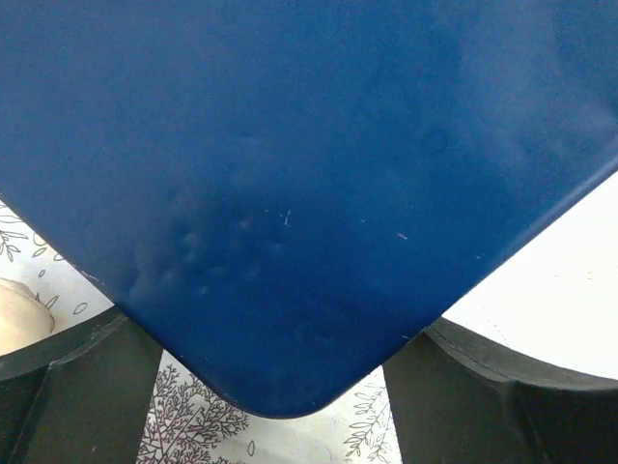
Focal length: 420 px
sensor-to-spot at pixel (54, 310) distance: 15cm.
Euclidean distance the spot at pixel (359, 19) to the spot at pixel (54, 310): 14cm.
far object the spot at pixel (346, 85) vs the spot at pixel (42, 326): The spot at pixel (42, 326).
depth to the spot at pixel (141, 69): 9cm.
